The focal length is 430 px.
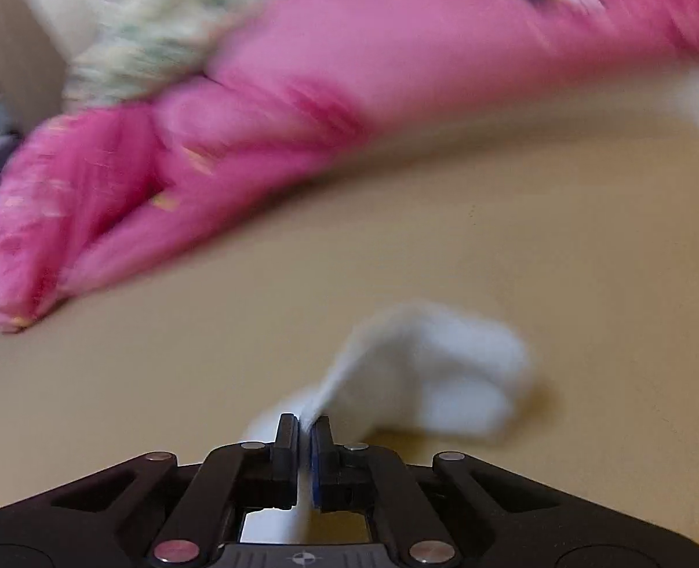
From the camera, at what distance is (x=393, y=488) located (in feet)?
0.26

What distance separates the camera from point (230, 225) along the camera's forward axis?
59.2 centimetres

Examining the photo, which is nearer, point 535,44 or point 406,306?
point 406,306

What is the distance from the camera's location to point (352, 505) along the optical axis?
0.09 metres

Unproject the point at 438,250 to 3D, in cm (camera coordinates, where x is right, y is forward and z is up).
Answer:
(6.7, 32.4, 2.6)

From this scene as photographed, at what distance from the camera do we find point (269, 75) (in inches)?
18.58

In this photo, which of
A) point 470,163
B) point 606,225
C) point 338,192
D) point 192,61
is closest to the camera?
point 606,225

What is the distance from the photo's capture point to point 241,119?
483 millimetres

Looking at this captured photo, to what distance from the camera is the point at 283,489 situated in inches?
3.52

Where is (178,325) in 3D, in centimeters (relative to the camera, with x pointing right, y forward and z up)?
(-17.2, 41.4, -4.0)

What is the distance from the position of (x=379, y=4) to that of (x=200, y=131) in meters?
0.28

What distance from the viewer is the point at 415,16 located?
379 mm

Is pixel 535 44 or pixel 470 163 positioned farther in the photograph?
pixel 470 163

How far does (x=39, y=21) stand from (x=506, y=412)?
240.4 centimetres

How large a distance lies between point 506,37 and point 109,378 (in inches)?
20.26

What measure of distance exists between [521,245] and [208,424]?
24.6cm

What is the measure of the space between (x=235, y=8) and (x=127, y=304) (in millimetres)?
464

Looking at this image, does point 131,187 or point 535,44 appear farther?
point 131,187

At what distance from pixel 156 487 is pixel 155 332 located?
0.39 meters

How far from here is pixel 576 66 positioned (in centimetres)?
34.3

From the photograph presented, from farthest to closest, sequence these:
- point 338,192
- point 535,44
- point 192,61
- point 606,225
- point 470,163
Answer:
point 192,61 > point 338,192 > point 470,163 > point 535,44 > point 606,225

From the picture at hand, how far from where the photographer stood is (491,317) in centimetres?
24.6

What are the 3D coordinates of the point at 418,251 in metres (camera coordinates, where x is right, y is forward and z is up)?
(0.053, 0.335, 0.025)
